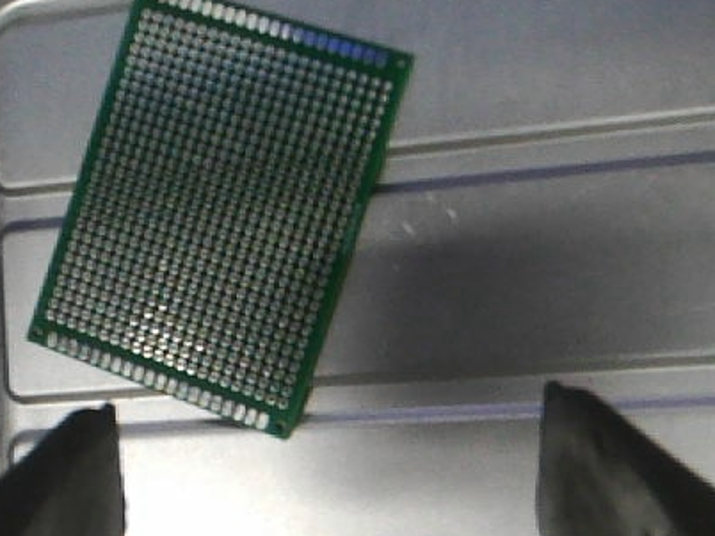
How far to the left or right of where the gripper is pointing is the silver-grey tray @ (632,198)? Centering the tool tip on the silver-grey tray @ (632,198) calls for a sideways translation of 0.056 meters to the right.
How much lateral travel brings the tool tip in line with the perforated green board @ (237,154)? Centering the tool tip on the perforated green board @ (237,154) calls for a sideways translation of 0.017 meters to the left.
Approach-axis distance from fingertips to the silver-grey tray @ (632,198), please. The approach depth from the fingertips to the silver-grey tray @ (632,198) is about 0.051 meters.
Estimate the vertical offset, in the gripper's own frame, from the end-effector axis to the silver-grey tray @ (632,198). In the gripper frame, the vertical correction needed to align with the silver-grey tray @ (632,198) is 0.020 meters up.
